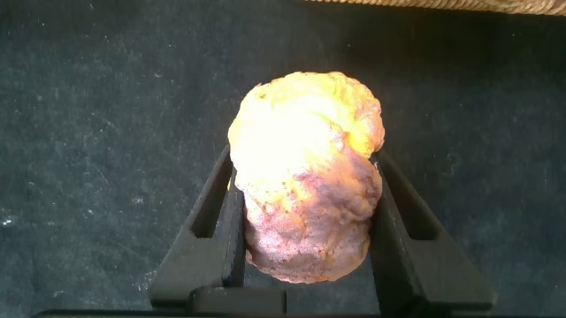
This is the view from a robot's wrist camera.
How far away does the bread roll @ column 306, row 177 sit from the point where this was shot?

0.081 meters.

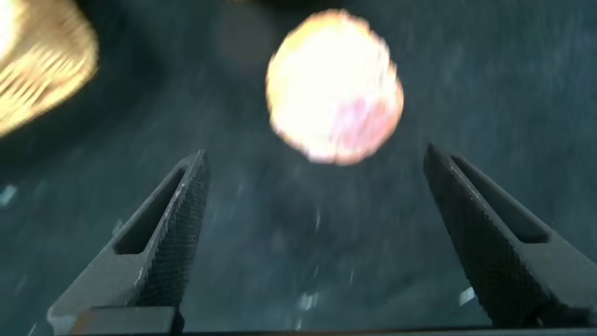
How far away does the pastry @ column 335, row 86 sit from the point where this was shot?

0.143 meters.

